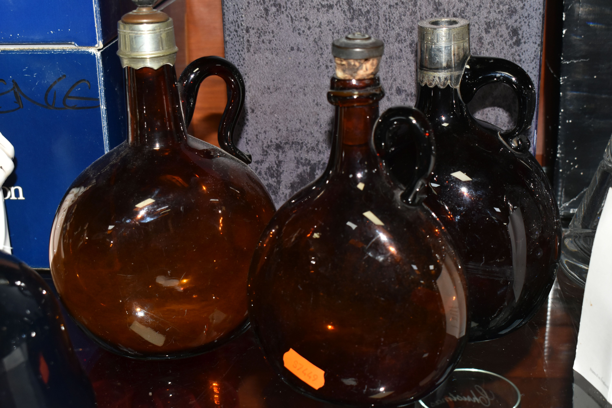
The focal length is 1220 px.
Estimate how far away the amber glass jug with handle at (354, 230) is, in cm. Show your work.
Opposite edges: (358, 32), (356, 406)
Physical span ≈ 20.1 cm
Span in the image = √((358 - 356)² + (406 - 32)²) = 374 px
Distance = focal length × physical span / span in the image = 1220 × 20.1 / 374 = 65.6 cm
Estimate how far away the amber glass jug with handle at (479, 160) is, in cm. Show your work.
Opposite edges: (454, 18), (513, 330)
Physical span ≈ 18.8 cm
Span in the image = √((513 - 454)² + (330 - 18)²) = 318 px
Distance = focal length × physical span / span in the image = 1220 × 18.8 / 318 = 72.1 cm
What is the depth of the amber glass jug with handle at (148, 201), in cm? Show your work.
Opposite edges: (168, 15), (92, 336)
Physical span ≈ 19.2 cm
Span in the image = √((168 - 92)² + (336 - 15)²) = 330 px
Distance = focal length × physical span / span in the image = 1220 × 19.2 / 330 = 71.0 cm
